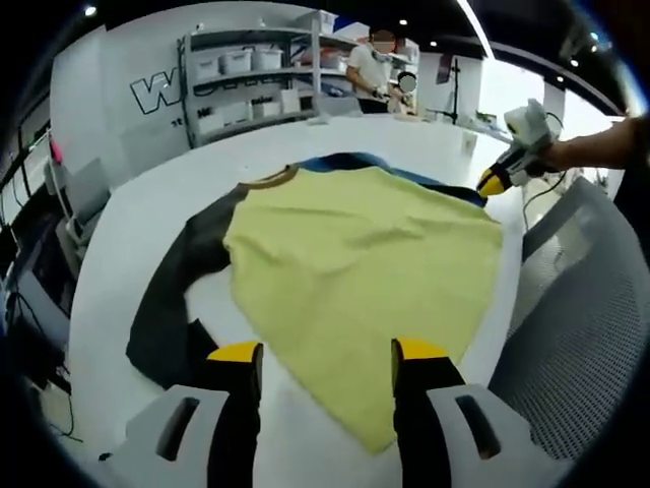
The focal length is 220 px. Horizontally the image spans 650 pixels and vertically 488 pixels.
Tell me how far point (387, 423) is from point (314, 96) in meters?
2.902

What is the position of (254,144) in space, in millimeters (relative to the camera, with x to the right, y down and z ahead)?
(-273, -362, 698)

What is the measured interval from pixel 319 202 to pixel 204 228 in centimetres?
18.0

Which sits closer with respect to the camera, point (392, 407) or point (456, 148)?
point (392, 407)

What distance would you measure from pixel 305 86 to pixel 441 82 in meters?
1.979

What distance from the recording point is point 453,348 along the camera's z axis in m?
0.148

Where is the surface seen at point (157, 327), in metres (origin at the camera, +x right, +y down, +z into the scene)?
(-0.164, 0.080, 0.147)

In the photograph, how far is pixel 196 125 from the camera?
153.9 centimetres

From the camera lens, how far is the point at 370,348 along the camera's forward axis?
15.6cm

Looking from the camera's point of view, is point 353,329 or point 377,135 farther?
point 377,135

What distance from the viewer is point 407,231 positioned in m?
0.268

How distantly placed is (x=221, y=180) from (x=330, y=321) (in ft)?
1.380

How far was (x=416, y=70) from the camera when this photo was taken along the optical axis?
3366 millimetres

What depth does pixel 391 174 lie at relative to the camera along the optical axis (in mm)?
388

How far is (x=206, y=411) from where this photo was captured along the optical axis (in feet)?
0.147

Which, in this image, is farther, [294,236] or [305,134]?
[305,134]

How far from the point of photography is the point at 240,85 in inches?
79.94

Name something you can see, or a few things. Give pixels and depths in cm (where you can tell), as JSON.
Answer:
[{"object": "brown collar", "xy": [272, 180], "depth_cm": 38.9}, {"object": "grey mesh chair", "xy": [589, 336]}, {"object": "blue template", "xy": [350, 161], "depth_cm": 42.6}, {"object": "yellow garment", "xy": [355, 263], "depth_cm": 22.8}, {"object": "white table", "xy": [133, 224]}, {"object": "person", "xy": [367, 72], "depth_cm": 135.9}]
